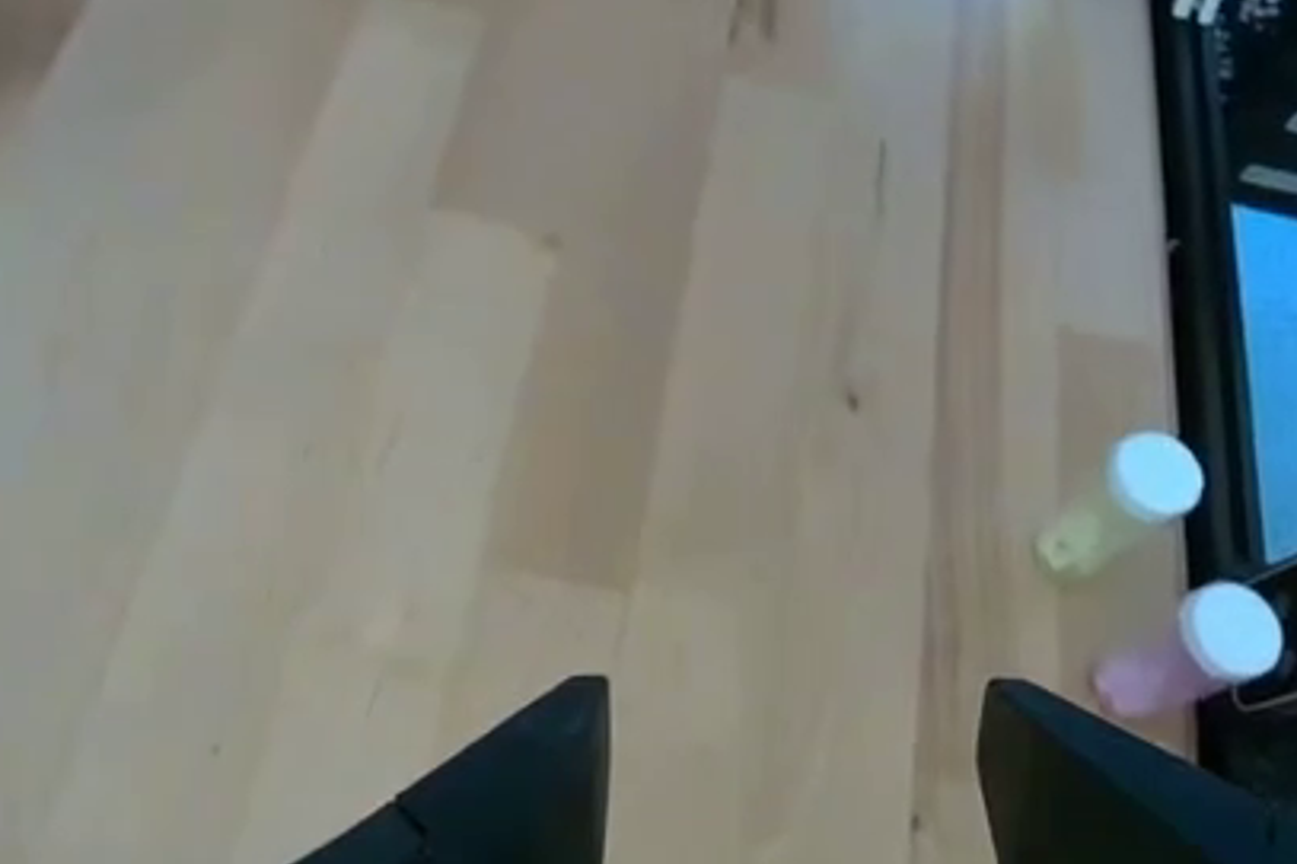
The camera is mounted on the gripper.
If x were measured rightward from the left edge, which of the white cap at pixel <1234, 636> and the image centre would have the higher x, the centre or the object?
the object
Which side of centre would the yellowish bottle at pixel <1142, 498> appear on in a copy of this photo wrongly mirrored left-to-right twice, right or left?
right
Would the NumPy slice img[:, img.shape[1] // 2:] include the yellowish bottle at pixel <1142, 498>?
yes
